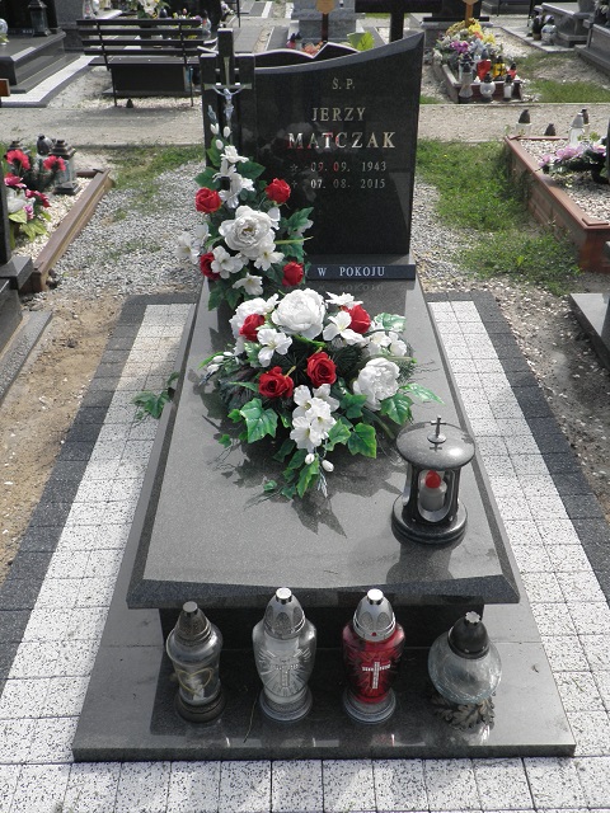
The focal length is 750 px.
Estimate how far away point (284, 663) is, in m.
1.427
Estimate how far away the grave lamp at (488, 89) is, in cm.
651.9
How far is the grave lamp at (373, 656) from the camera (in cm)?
147.4
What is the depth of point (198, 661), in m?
1.438
